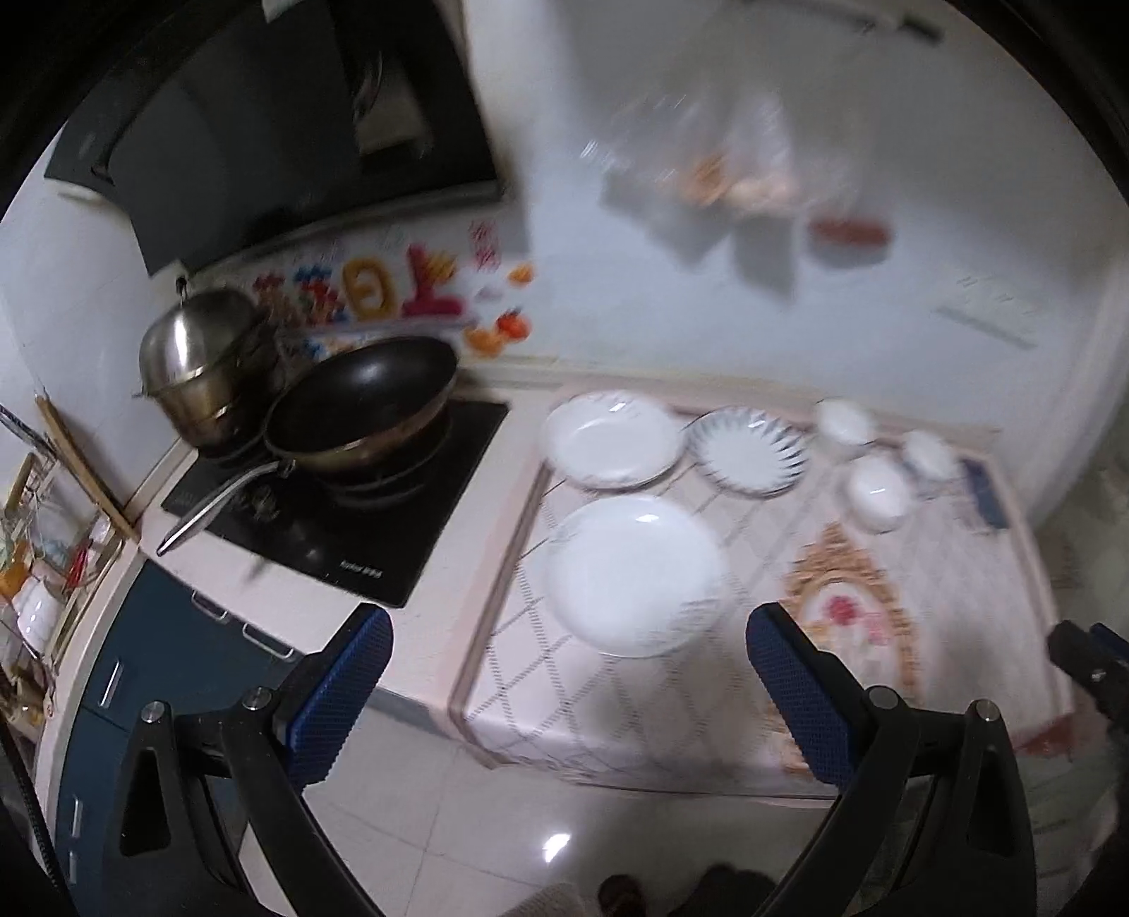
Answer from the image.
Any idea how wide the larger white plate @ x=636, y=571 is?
8.0 inches, roughly.
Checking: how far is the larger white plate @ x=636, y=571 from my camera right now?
Approximately 18.9 inches.
